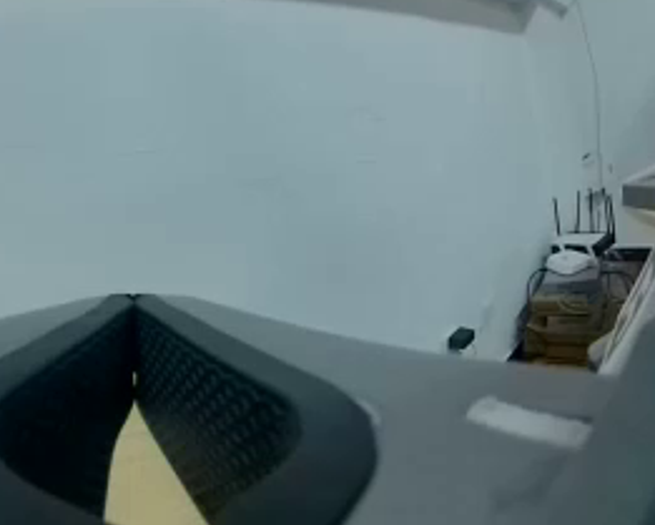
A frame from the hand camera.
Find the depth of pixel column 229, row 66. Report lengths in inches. Somewhere near 23.7 in.
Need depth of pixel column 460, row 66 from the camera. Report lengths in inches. It's roughly 48.5 in from the lens.
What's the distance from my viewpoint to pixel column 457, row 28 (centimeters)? That's 123.6 cm.
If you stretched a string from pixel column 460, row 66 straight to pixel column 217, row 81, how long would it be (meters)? approx 0.963 m
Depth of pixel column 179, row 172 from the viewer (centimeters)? I'd say 56.6 cm.
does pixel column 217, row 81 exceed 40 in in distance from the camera no
